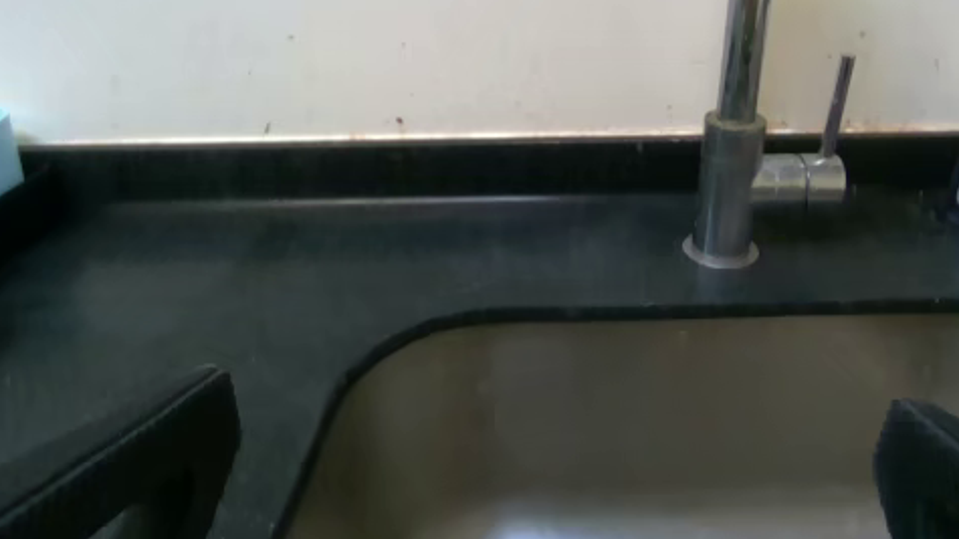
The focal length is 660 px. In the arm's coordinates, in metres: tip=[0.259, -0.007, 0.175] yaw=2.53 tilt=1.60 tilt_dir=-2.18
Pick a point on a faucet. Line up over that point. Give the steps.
Faucet: pixel (746, 178)
Where the gripper would land: below the image
Error right in the image ≈ 0.106 m
Error up in the image ≈ 0.298 m
Image right, in the arm's axes = (cos(yaw), sin(yaw)) = (cos(2.53), sin(2.53)) = (-0.819, 0.574)
Image up, in the arm's axes = (-sin(yaw), cos(yaw)) = (-0.574, -0.819)
Move = error right × image right + error up × image up = 0.106 × (-0.819, 0.574) + 0.298 × (-0.574, -0.819) = (-0.258, -0.183) m
Target = tip + move = (0.259, -0.007) + (-0.258, -0.183) = (0.001, -0.190) m
Length of the move = √((-0.258)² + (-0.183)²) = 0.316 m
Lined up before moving (within 0.02 m)? 0.316 ≥ 0.02, so no
